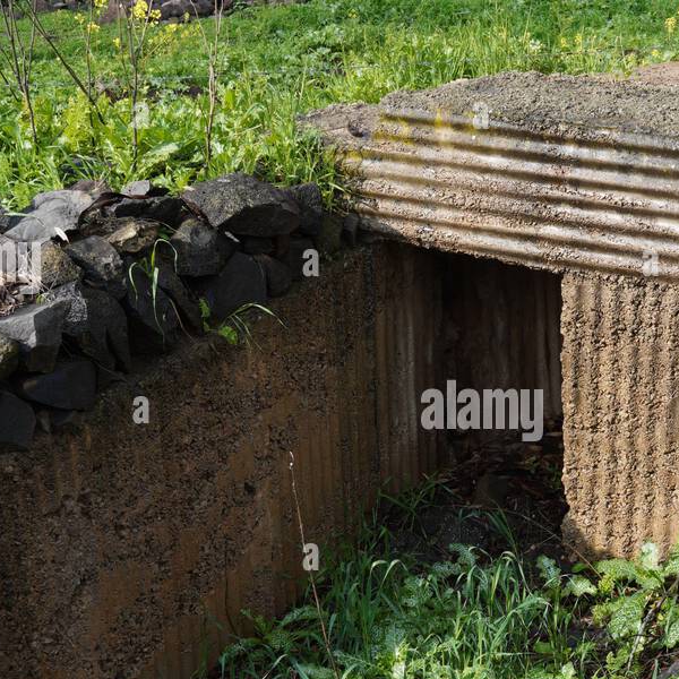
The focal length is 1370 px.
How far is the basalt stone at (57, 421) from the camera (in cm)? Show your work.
Endpoints: (37, 419), (81, 419)
Real size ≈ 13.6 cm
Apparent size = 81 − 37 = 44 px
Distance = focal length × real size ÷ apparent size = 1370 × 13.6 ÷ 44 = 423.5 cm
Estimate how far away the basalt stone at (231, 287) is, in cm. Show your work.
Endpoints: (202, 300), (264, 272)
Real size ≈ 24.4 cm
Apparent size = √((264 − 202)² + (300 − 272)²) = 68 px
Distance = focal length × real size ÷ apparent size = 1370 × 24.4 ÷ 68 = 491.6 cm
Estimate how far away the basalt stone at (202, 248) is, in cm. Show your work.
Endpoints: (172, 233), (222, 267)
Real size ≈ 21.1 cm
Apparent size = √((222 − 172)² + (267 − 233)²) = 60 px
Distance = focal length × real size ÷ apparent size = 1370 × 21.1 ÷ 60 = 481.8 cm
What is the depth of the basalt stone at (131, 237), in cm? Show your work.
Endpoints: (109, 233), (163, 237)
Real size ≈ 18.2 cm
Apparent size = √((163 − 109)² + (237 − 233)²) = 54 px
Distance = focal length × real size ÷ apparent size = 1370 × 18.2 ÷ 54 = 461.7 cm
